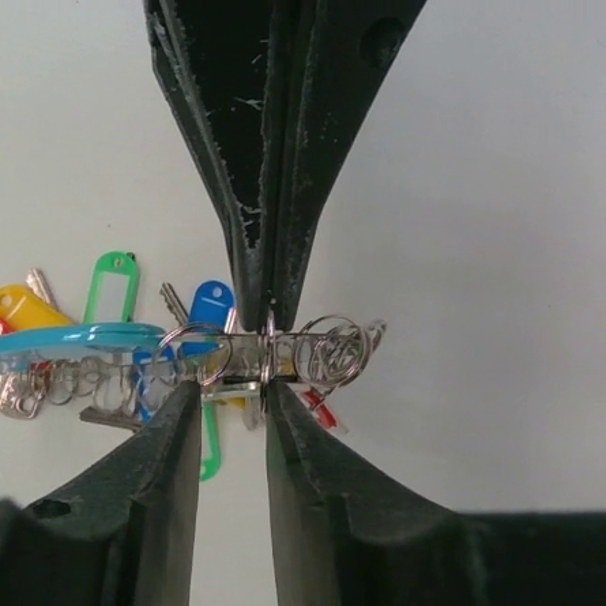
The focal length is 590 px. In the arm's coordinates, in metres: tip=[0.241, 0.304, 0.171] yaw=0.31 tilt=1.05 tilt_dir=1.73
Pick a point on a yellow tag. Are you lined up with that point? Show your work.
Yellow tag: at (27, 313)
Where the gripper would land if it went straight down: (224, 395)
Gap right in the image ~ -0.066 m
Gap up in the image ~ 0.044 m
Image right, in the arm's axes = (cos(yaw), sin(yaw)) = (cos(0.31), sin(0.31)) = (0.952, 0.305)
Image up, in the arm's axes = (-sin(yaw), cos(yaw)) = (-0.305, 0.952)
Move = gap right * image right + gap up * image up = -0.066 * (0.952, 0.305) + 0.044 * (-0.305, 0.952) = (-0.076, 0.022) m
Target = tip + move = (0.241, 0.304) + (-0.076, 0.022) = (0.165, 0.326) m
Length of the move = sqrt((-0.076)**2 + 0.022**2) = 0.079 m
Lined up (within 0.02 m)? 0.079 >= 0.02, so no
